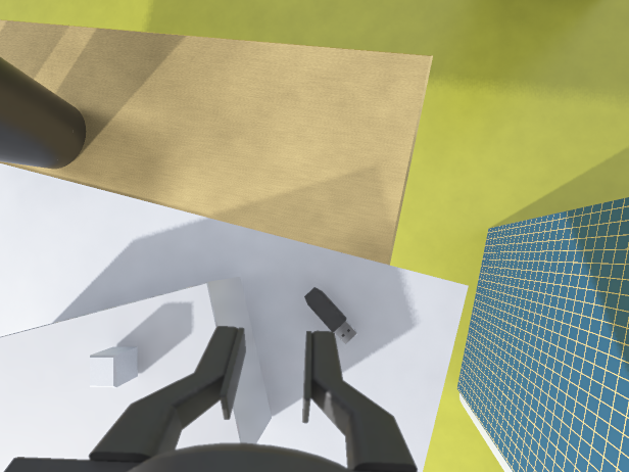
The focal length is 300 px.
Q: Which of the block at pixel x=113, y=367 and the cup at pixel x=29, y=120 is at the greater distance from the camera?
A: cup
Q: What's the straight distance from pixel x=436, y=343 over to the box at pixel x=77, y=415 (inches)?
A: 9.7
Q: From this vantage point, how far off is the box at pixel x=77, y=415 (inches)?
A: 7.8
